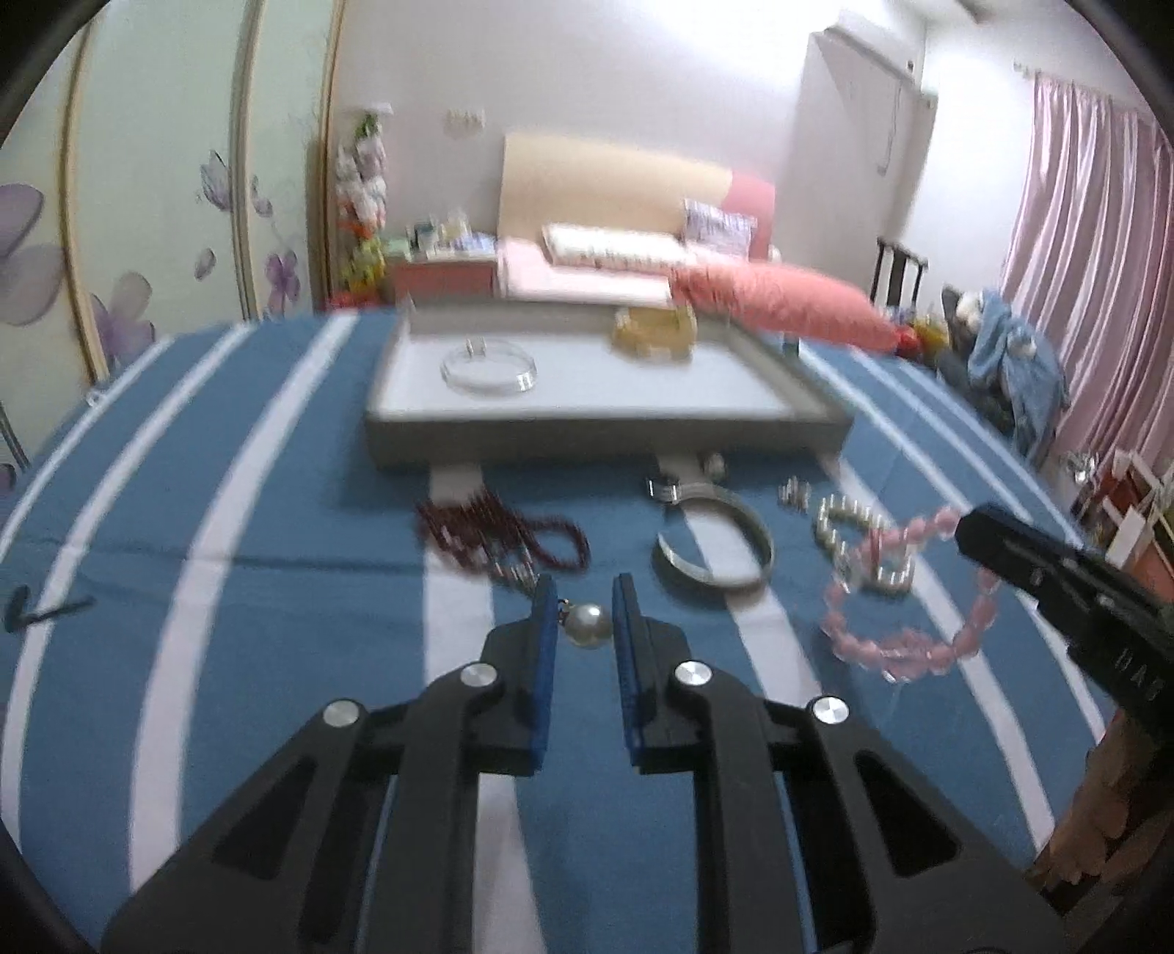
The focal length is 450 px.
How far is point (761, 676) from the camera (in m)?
0.164
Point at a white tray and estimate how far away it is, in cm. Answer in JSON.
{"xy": [674, 398], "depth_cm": 33.1}
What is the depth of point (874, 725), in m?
0.144
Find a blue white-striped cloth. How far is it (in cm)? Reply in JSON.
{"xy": [258, 574], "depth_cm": 16.2}
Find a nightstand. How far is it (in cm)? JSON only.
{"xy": [450, 273], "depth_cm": 172.9}
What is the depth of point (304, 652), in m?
0.142
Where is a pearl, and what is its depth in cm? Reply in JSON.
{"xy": [588, 627], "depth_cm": 11.5}
